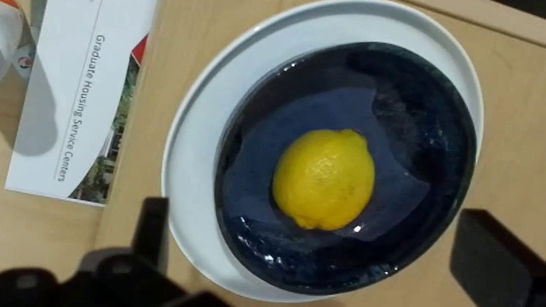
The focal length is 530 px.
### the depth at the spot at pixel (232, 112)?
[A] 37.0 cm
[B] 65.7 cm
[A]

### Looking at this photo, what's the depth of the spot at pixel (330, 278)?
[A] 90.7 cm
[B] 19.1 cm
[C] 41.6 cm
[C]

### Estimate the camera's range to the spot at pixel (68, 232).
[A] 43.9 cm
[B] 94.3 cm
[A]

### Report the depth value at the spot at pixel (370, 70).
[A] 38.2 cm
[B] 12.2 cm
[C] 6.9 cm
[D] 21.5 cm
[A]

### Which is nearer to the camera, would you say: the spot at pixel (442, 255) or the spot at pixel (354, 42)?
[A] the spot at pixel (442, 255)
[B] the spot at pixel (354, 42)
[B]

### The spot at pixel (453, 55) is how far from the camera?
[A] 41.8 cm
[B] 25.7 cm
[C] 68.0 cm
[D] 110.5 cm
[A]

